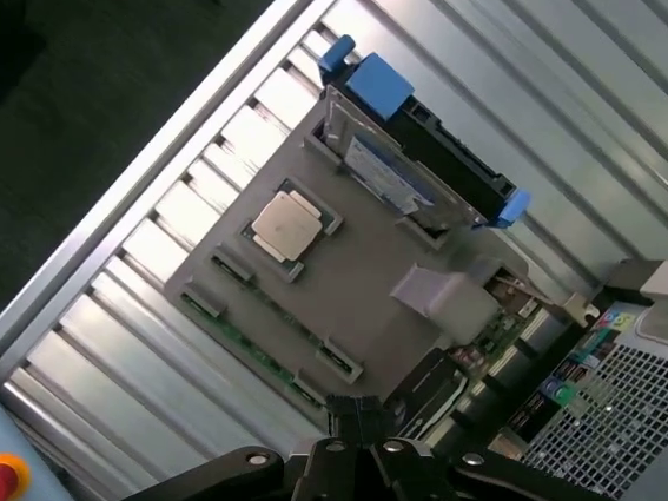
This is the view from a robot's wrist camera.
Is pixel (149, 307) nearer to the camera than pixel (503, 297), or the other way round?
[a] pixel (149, 307)
[b] pixel (503, 297)
Answer:
[b]
Depth-wise, the ram stick seen at (252, 349) or pixel (504, 216): which comes first?
[a] the ram stick seen at (252, 349)
[b] pixel (504, 216)
Answer:
[b]
Find the depth of pixel (348, 389).
[a] 19.8 cm
[b] 10.7 cm
[c] 36.6 cm
[d] 5.8 cm
Answer:
[c]
Which of pixel (6, 147) and pixel (253, 45) is at the front, depth-wise?
[a] pixel (253, 45)
[b] pixel (6, 147)
Answer:
[a]
does the camera sit more than 71 cm from pixel (14, 406)
[a] No
[b] Yes
Answer:
[a]
Tell me how far it is between pixel (348, 389) and the ram stick seen at (252, 349).
[a] 8.3 cm
[b] 4.5 cm
Answer:
[a]
What's the straight distance from pixel (253, 45) over to pixel (504, 216)?
[a] 18.3 cm
[b] 25.9 cm
[c] 36.6 cm
Answer:
[b]
